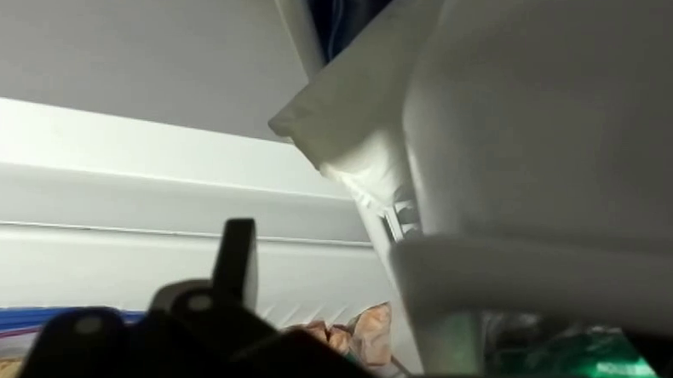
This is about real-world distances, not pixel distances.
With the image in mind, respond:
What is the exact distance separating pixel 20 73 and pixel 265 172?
224 millimetres

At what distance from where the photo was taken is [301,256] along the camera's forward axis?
61.0 cm

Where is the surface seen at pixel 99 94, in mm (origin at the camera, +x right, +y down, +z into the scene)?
(-185, -74, 479)

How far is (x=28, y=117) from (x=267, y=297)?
12.05 inches

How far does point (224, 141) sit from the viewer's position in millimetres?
533

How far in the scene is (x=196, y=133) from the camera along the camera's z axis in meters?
0.515

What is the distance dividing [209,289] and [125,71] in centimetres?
43.5

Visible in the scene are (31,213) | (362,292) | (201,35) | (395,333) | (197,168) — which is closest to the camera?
(31,213)

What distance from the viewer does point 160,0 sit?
23.64 inches

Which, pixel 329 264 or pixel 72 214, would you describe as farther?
pixel 329 264

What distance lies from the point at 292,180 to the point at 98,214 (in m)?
0.185

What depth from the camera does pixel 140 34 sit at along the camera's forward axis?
55.1cm

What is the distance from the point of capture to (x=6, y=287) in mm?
505

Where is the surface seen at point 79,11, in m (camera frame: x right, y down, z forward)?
(-0.222, -0.153, 0.528)

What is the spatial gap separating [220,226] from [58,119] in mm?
172

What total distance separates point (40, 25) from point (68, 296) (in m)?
0.232

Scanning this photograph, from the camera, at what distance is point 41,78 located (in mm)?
459

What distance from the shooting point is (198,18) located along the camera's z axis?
613mm

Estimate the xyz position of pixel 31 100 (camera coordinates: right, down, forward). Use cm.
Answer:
(-22.0, -6.4, 44.2)

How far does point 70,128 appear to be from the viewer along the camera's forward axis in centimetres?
47.0

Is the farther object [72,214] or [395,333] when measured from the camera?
[395,333]

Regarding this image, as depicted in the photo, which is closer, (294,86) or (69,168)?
(69,168)

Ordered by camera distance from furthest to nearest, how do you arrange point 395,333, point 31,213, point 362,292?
point 395,333
point 362,292
point 31,213
